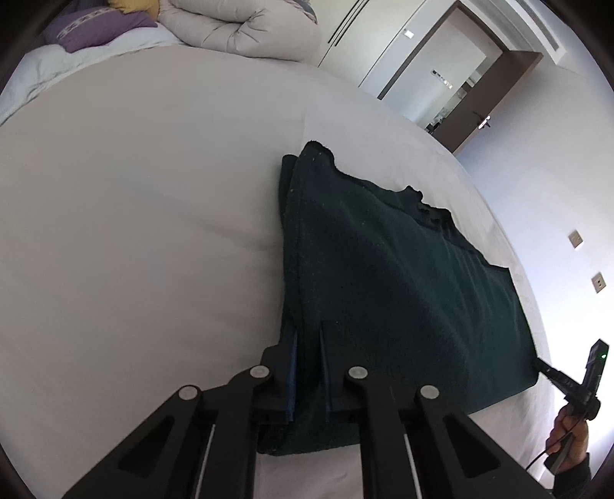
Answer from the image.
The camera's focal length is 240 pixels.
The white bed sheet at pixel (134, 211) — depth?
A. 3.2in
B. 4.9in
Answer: B
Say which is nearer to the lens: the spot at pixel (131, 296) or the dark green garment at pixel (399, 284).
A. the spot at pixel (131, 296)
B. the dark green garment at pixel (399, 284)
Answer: A
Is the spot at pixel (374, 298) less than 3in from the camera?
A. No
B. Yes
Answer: A
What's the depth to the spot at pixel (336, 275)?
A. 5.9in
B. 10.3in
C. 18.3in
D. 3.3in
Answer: A
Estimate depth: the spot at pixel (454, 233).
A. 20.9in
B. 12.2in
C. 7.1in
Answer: B
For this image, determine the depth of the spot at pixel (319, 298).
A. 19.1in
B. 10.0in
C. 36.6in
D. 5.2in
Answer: D
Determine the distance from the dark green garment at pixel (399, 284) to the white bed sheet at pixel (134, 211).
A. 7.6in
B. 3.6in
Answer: A
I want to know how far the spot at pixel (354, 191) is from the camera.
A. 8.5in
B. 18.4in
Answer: A
